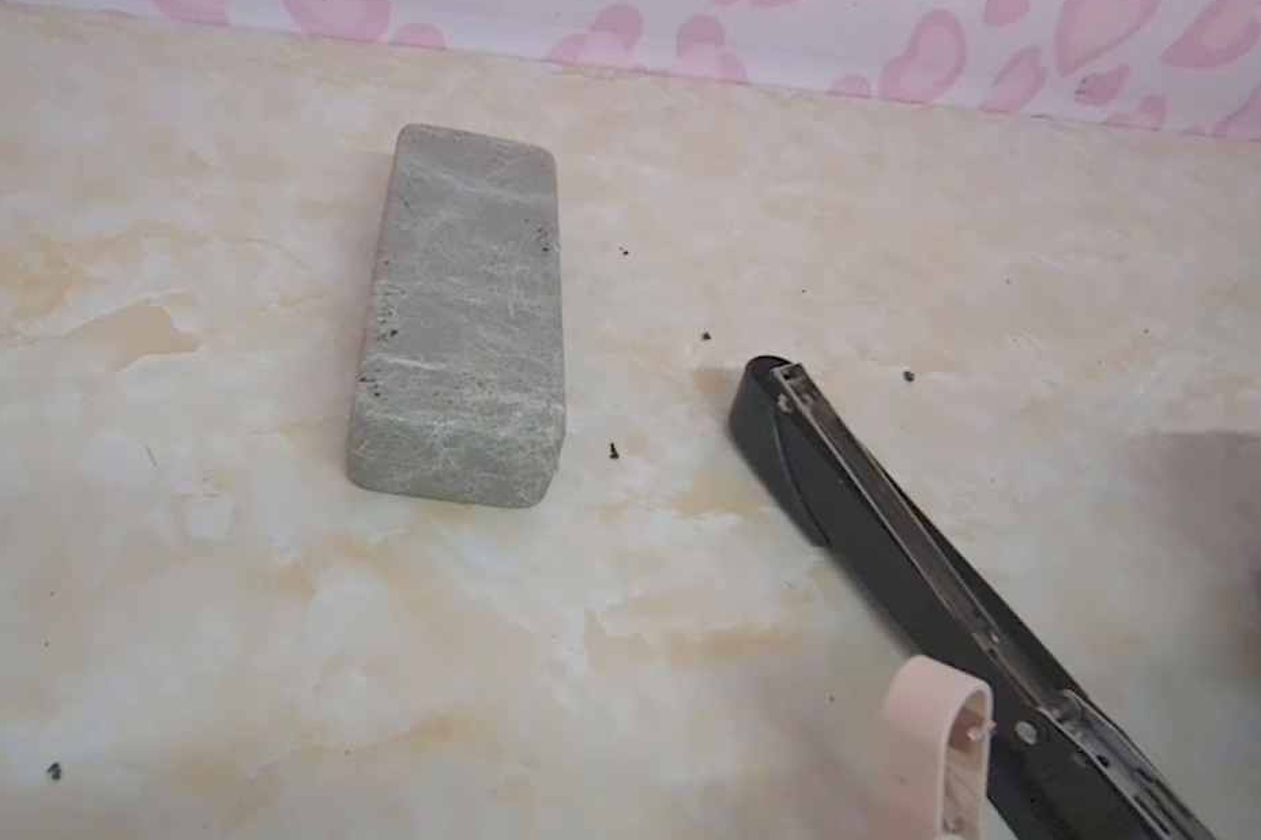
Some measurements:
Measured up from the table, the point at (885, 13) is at 3.4 centimeters.
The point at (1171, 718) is 0.0 centimeters above the table.
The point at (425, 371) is 3.5 centimeters above the table.
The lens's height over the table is 22.9 centimeters.
